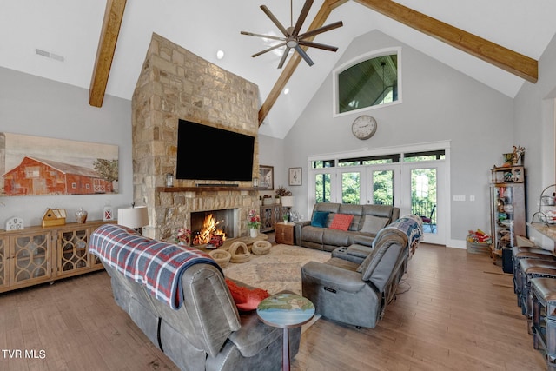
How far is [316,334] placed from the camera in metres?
2.28

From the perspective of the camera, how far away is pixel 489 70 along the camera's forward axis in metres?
4.48

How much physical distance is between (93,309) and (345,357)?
2802 millimetres

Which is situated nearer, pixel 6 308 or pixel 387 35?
pixel 6 308

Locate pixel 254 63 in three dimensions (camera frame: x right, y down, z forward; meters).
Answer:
(-0.55, -2.88, 5.67)

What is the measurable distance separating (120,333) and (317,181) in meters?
6.24

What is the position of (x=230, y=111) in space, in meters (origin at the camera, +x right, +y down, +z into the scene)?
(-1.10, -1.72, 5.57)

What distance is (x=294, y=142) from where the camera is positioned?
813cm

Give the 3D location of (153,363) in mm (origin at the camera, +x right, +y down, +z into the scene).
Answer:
(-999, 1427, 1919)

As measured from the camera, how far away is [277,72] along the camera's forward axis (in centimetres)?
618

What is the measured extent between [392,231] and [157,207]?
3724 millimetres

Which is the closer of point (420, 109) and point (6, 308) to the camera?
point (6, 308)

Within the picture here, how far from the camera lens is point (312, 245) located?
5312mm

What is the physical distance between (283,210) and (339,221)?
2737mm

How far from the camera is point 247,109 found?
6.04 metres

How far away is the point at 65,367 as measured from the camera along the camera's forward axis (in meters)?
1.89

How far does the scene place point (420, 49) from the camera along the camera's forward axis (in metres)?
5.60

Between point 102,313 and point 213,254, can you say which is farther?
point 213,254

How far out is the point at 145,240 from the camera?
5.78 ft

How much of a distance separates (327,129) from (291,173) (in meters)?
1.87

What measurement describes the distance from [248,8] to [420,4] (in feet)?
9.76

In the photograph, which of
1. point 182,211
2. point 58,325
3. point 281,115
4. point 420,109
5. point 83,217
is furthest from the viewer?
point 281,115

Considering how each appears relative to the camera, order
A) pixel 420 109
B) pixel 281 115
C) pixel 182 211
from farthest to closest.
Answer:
1. pixel 281 115
2. pixel 420 109
3. pixel 182 211
